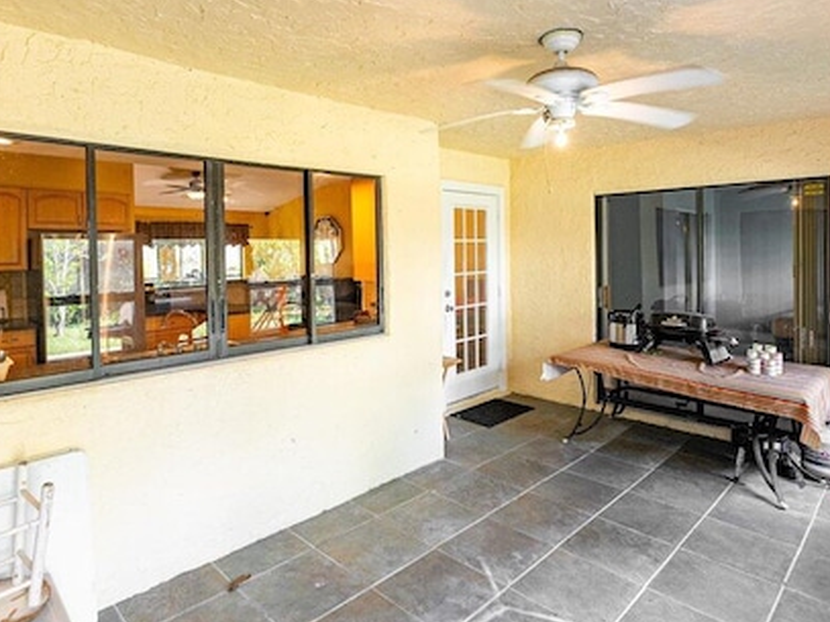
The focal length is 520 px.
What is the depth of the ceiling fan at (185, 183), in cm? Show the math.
Endpoints: (159, 179), (204, 179)
Physical size: about 22.7 cm
Size in the image = 204 - 159 = 45 px
Distance = focal length * physical size / size in the image = 520 * 22.7 / 45 = 262.3 cm
